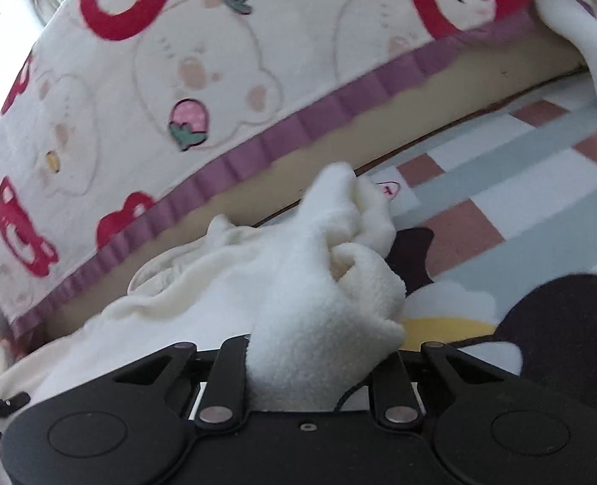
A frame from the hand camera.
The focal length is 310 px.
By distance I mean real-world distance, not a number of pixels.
The vector from the spot at (146, 220) to the spot at (436, 24) has a length of 0.525 metres.
The vector from the spot at (514, 249) to the spot at (202, 209) has a length of 0.423 metres.
The vector from the spot at (69, 249) to the spot at (218, 1) has a length of 0.539 metres.
Of the spot at (514, 249) and the spot at (69, 249), the lower depth value goes to the spot at (514, 249).
The spot at (436, 24) sits 0.303 metres from the camera.
When the spot at (218, 1) and the spot at (146, 220) are compared by camera distance, the farther is the spot at (146, 220).
